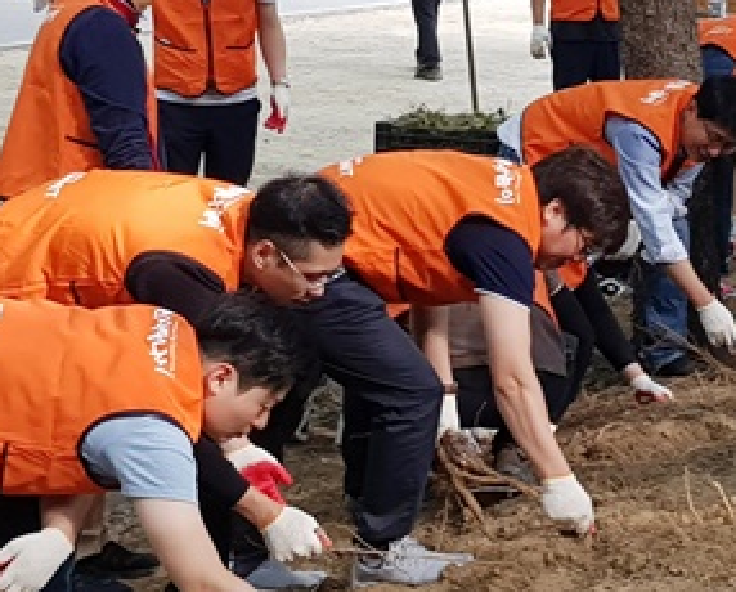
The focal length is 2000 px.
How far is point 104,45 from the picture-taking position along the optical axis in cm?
567

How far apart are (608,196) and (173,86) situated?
9.28 feet

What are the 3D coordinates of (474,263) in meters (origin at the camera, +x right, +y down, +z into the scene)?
(0.27, -0.08, 4.98)

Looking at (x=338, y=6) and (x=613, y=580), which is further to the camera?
(x=338, y=6)

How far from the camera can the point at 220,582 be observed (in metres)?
3.77

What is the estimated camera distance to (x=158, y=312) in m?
3.99

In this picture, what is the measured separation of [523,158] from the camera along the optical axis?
6643mm

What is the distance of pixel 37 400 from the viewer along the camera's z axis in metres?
3.86

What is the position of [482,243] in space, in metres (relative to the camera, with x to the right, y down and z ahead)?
(0.28, -0.13, 4.96)

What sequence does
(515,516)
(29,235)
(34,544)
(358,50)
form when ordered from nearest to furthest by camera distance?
(34,544) < (29,235) < (515,516) < (358,50)

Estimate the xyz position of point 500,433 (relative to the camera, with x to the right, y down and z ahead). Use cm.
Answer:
(42, 43, 628)

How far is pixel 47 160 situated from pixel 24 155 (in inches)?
3.1

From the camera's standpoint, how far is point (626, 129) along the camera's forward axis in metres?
6.38

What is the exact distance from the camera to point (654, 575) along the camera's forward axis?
4852 mm

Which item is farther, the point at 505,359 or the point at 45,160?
the point at 45,160

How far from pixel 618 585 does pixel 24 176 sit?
2193 millimetres

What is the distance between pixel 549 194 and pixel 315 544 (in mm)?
1248

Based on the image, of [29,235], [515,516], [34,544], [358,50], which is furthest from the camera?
[358,50]

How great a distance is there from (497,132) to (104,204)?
8.86 feet

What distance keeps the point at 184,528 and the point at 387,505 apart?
4.95ft

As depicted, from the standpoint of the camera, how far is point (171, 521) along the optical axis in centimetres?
375

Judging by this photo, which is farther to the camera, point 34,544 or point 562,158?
point 562,158

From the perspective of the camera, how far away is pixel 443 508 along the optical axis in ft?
19.1
